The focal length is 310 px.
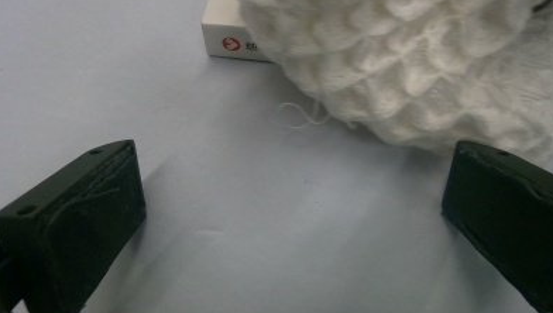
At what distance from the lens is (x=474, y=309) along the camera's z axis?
0.088 metres

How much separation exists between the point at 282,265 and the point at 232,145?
0.042 m

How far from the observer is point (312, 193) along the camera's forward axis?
0.326 ft

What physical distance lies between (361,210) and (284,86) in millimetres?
53

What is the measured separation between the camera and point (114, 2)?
12.9cm

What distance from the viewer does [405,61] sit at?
0.264 feet

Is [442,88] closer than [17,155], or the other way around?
[442,88]

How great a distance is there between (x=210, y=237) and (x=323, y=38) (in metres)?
0.065

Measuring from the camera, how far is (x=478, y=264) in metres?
0.092

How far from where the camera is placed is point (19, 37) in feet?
0.395

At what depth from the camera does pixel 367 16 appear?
0.076 m

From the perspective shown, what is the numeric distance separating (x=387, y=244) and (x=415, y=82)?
0.048 m

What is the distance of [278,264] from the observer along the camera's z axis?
0.298 ft

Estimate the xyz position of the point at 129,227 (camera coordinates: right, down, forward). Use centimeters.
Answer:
(-3.8, 1.8, 7.7)

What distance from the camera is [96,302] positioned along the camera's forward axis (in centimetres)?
8.5

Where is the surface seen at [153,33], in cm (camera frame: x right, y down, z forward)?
(-5.0, -5.0, 12.3)

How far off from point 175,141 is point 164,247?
35mm

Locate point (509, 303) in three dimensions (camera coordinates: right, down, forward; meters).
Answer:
(0.067, 0.042, 0.087)

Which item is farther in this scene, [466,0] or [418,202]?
[418,202]

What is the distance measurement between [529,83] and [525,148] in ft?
0.061

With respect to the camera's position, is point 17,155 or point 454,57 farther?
point 17,155
